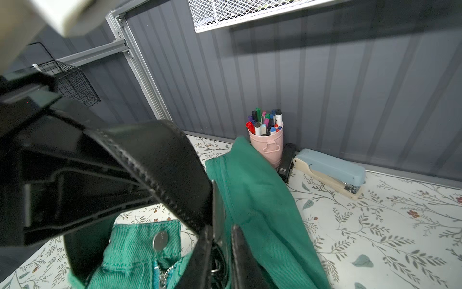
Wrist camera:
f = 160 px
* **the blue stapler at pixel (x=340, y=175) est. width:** 6.5cm
